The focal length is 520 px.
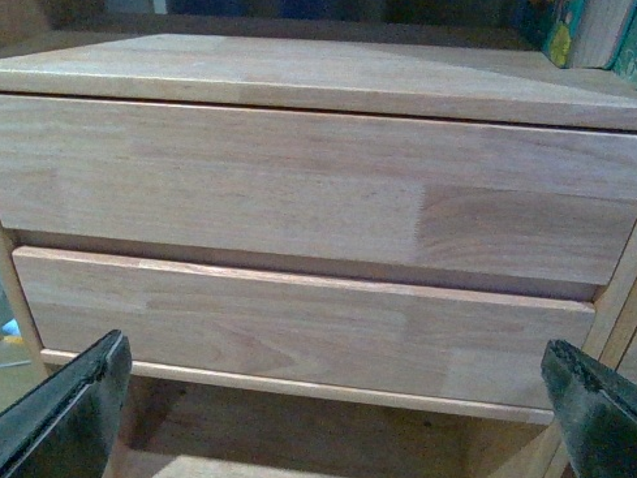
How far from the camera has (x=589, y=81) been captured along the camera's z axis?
423 millimetres

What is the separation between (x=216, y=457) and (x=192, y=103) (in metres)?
0.60

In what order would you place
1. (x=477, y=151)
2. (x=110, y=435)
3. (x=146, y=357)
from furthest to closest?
(x=146, y=357)
(x=477, y=151)
(x=110, y=435)

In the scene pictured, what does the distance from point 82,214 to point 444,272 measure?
0.33 metres

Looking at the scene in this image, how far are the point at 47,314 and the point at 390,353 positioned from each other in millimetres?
355

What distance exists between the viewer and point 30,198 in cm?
45.3

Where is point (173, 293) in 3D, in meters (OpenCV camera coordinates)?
(-0.140, 0.053, 0.494)

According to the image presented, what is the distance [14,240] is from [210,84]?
27.0 centimetres

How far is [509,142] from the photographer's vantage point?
38.7 cm

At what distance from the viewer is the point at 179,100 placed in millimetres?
396

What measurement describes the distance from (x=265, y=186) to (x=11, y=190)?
0.23 meters

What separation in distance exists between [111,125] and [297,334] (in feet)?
0.83

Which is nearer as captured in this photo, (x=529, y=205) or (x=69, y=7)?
(x=529, y=205)

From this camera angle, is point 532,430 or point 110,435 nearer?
point 110,435

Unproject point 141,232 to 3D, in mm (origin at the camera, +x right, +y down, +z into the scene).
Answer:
(-160, -6, 461)

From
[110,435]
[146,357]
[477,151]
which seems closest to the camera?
[110,435]

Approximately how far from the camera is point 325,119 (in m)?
0.39

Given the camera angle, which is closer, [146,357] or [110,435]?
[110,435]

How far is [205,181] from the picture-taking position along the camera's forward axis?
1.397ft

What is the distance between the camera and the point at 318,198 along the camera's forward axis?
42.4 cm

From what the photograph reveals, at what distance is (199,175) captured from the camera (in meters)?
0.42

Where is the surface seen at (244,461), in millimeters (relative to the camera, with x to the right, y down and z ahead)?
(-115, 344, 791)

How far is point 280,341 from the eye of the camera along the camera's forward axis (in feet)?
1.68
